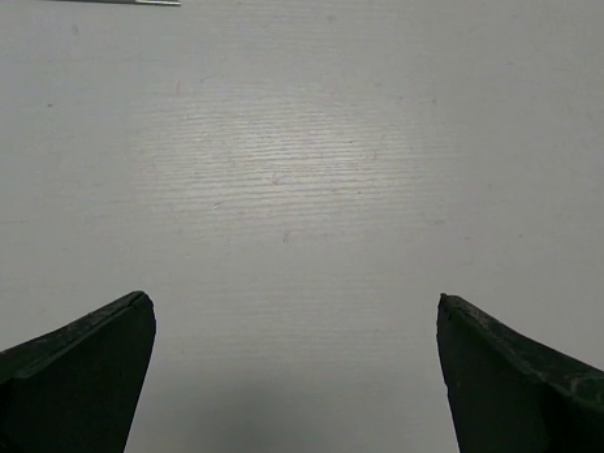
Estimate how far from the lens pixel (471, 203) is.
13.8 inches.
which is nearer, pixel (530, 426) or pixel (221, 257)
Pixel (530, 426).
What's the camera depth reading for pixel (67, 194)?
12.9 inches.
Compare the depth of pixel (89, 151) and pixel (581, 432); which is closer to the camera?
Pixel (581, 432).
